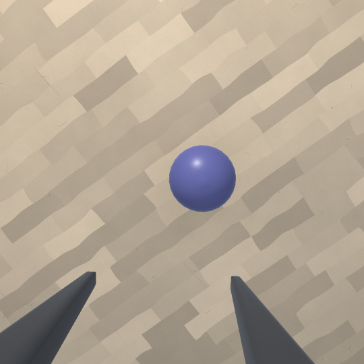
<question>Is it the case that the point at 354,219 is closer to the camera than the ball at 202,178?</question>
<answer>no</answer>
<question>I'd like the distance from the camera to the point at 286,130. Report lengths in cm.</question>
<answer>23.0 centimetres</answer>
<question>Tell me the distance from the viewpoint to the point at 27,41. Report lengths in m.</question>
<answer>0.228 metres</answer>
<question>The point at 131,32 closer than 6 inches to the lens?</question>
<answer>no</answer>
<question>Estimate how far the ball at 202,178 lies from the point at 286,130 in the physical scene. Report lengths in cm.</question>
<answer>7.9 centimetres</answer>
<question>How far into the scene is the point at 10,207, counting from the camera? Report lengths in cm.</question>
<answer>24.2 centimetres</answer>
